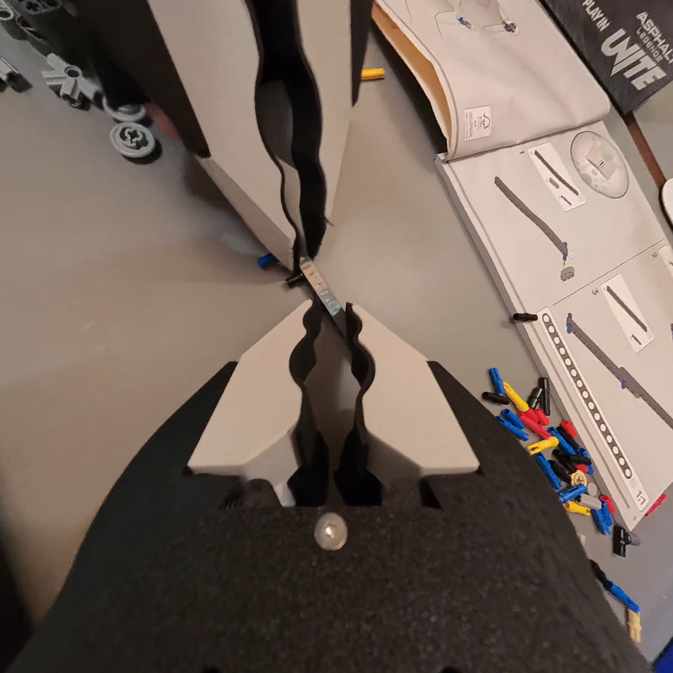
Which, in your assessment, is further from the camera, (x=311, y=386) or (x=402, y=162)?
(x=402, y=162)

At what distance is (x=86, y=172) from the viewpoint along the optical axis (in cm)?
13.3

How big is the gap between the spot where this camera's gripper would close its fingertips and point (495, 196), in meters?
0.148

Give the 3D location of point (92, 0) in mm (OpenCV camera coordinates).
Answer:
(-53, -73, 61)

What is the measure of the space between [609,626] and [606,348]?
8.83 inches

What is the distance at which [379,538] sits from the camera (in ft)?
0.160

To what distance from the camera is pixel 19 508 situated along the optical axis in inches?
4.17

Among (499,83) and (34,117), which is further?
(499,83)

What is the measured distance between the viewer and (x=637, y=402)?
0.661 feet

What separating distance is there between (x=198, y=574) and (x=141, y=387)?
4.06 inches

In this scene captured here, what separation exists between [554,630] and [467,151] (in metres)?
0.234

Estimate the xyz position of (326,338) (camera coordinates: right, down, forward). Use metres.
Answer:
(-0.006, 0.001, 0.152)

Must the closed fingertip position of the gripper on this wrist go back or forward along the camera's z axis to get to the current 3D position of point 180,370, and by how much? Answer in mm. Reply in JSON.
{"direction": "back", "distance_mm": 23}

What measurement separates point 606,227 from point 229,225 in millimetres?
285

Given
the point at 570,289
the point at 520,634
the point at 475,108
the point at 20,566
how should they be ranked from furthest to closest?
the point at 570,289
the point at 475,108
the point at 20,566
the point at 520,634

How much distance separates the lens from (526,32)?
241 millimetres

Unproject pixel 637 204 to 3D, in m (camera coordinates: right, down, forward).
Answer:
(0.258, -0.113, 0.242)

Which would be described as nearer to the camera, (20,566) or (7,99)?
(20,566)

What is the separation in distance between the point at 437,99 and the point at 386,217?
0.082 m

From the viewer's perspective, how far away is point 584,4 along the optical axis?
0.247 metres

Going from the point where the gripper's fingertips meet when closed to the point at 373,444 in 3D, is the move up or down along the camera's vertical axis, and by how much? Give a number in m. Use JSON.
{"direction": "down", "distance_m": 0.042}

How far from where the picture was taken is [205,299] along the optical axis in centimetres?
13.8

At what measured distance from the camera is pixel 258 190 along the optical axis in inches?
4.15

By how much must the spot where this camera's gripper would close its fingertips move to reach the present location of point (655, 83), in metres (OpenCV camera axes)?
(0.276, -0.203, 0.091)

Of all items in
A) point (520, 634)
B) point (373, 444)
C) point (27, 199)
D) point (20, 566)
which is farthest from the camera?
point (27, 199)

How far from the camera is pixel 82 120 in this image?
137mm

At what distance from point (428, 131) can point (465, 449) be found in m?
0.219
